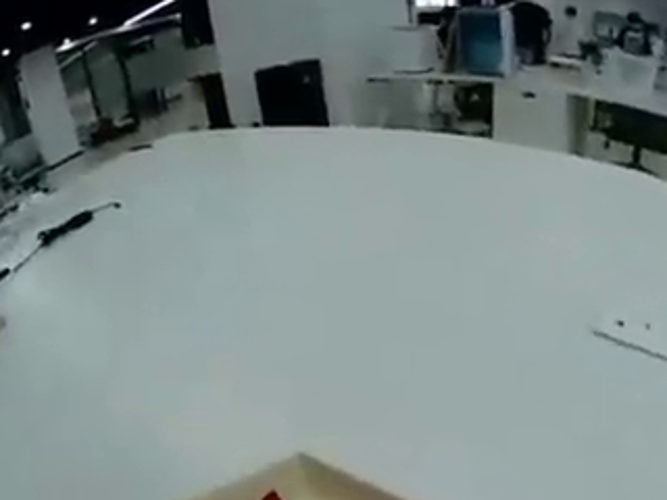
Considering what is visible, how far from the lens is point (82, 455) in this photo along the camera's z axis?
0.318 m

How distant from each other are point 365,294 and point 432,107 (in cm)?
316.1

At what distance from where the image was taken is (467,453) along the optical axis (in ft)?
0.913

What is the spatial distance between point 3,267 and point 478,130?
3093 millimetres

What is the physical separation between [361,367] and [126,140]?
237.86 inches

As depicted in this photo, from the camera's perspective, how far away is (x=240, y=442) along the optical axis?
1.036 feet

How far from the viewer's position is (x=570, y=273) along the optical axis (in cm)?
46.1

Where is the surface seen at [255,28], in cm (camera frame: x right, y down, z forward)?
(-54.2, -157.3, 276.3)

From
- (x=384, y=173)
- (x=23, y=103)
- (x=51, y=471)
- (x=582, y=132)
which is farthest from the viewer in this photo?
(x=23, y=103)

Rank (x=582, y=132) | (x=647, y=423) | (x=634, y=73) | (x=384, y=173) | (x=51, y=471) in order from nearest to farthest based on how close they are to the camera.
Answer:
1. (x=647, y=423)
2. (x=51, y=471)
3. (x=384, y=173)
4. (x=634, y=73)
5. (x=582, y=132)

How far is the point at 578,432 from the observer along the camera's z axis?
0.275 metres

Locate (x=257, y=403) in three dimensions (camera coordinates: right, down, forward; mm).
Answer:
(-65, 127, 351)

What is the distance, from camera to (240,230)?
2.234 ft

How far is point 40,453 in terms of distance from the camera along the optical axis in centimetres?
32.3

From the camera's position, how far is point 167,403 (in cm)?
36.5

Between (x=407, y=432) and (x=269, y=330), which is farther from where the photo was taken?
(x=269, y=330)

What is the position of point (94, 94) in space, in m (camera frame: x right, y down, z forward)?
(-3.259, -2.337, 5.243)

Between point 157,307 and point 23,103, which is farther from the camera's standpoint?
point 23,103

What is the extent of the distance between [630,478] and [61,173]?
6025mm

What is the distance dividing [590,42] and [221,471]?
613.1 centimetres

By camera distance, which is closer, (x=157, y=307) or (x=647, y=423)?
(x=647, y=423)

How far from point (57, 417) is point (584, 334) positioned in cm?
53.7

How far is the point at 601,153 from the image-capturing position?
2.681 m
